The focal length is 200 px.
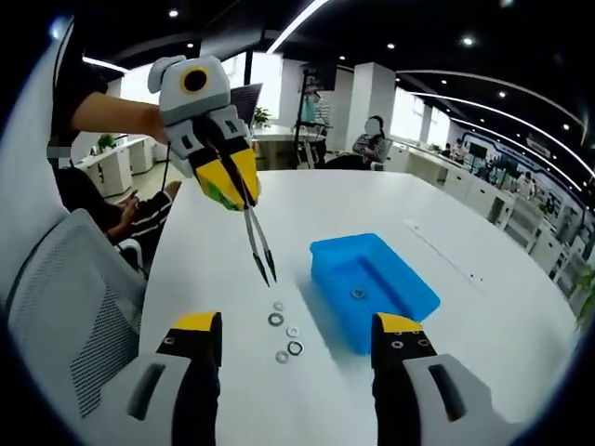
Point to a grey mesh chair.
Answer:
[73,307]

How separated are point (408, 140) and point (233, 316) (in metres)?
5.86

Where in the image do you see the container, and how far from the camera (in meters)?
(390, 287), 0.269 meters

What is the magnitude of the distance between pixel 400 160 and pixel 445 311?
10.213ft

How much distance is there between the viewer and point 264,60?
120.21 inches

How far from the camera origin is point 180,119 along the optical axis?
15.2cm

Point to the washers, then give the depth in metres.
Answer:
(290,333), 0.207 metres

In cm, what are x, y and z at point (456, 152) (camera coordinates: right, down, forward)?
(415.6, -194.7, 362.1)

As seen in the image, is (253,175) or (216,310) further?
(216,310)

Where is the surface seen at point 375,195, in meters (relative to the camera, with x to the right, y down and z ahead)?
(0.257, -0.105, 0.617)

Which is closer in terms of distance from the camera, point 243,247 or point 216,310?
point 216,310

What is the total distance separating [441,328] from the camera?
0.20 metres

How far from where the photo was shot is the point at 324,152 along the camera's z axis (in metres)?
2.49

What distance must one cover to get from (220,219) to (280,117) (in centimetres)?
422.0

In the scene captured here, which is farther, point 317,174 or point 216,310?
point 317,174

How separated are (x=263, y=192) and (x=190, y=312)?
0.40 m

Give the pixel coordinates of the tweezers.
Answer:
(264,242)

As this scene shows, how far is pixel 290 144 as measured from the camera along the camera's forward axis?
2507 mm

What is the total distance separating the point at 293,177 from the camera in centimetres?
68.4

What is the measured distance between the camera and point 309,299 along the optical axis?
0.25m

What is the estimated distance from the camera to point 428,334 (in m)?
0.20
